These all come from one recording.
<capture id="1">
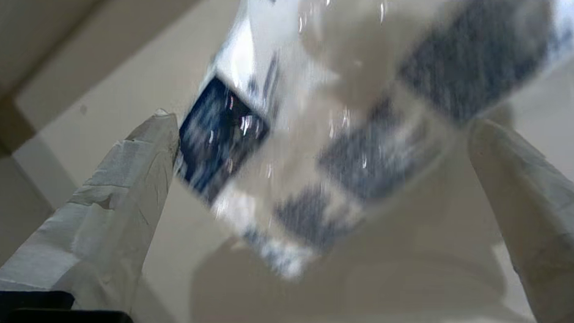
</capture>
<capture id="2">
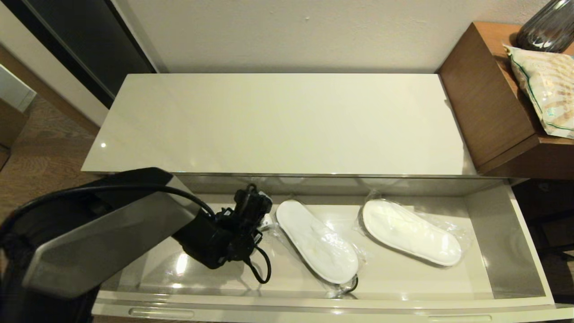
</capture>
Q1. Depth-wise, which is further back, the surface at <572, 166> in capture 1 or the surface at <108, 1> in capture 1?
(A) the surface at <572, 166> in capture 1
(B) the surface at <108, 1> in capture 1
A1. B

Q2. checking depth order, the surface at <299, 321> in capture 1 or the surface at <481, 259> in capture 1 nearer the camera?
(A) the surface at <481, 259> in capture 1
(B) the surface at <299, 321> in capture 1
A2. A

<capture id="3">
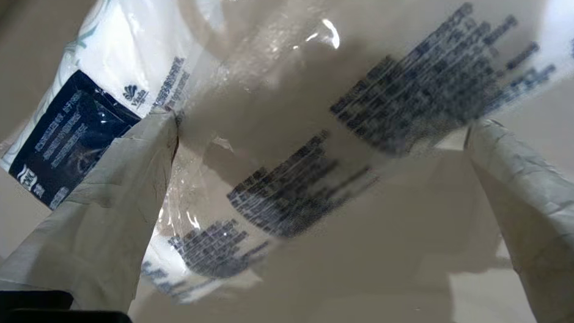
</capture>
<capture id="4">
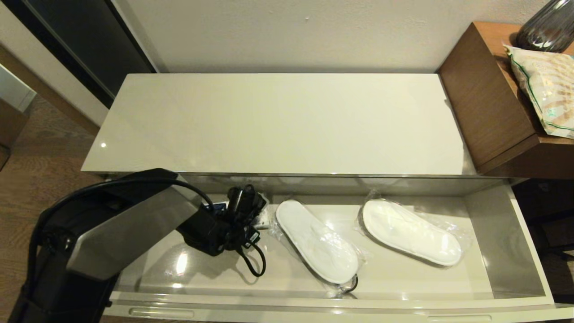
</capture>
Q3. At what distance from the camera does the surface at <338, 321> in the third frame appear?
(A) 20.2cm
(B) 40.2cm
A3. A

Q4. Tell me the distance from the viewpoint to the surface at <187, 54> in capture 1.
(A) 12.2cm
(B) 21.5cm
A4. B

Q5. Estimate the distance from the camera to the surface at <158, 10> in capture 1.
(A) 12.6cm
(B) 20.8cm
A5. B

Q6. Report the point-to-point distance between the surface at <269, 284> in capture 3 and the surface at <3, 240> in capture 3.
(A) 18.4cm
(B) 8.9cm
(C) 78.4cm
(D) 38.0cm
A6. A

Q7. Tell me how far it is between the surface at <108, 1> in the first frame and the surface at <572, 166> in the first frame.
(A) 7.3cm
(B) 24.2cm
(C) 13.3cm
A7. B

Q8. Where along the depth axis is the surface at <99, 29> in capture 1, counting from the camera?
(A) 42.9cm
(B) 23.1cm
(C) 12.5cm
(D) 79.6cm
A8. B

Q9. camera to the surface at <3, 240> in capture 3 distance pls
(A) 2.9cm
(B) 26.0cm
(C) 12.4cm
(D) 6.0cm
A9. B

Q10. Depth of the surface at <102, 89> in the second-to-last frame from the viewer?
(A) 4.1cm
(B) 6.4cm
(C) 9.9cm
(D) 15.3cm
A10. D

